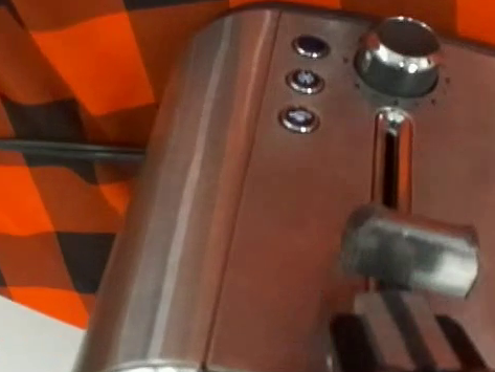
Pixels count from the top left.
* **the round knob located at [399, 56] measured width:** 0.024 m.
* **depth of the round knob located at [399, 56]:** 0.227 m.
